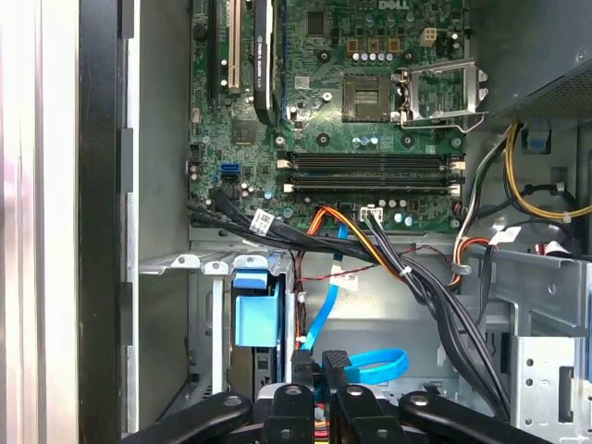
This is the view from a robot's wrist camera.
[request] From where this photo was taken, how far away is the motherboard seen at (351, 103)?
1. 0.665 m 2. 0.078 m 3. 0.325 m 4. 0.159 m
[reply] 3
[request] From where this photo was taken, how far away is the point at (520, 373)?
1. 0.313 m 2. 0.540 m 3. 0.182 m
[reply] 3
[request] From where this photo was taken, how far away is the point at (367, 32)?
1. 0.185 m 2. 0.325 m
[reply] 2
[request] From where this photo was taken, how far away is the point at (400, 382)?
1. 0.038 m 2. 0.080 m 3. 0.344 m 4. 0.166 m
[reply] 3
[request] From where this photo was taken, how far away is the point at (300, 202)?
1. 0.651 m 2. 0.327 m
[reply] 2
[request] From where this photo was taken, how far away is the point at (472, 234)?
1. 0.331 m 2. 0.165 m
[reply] 1
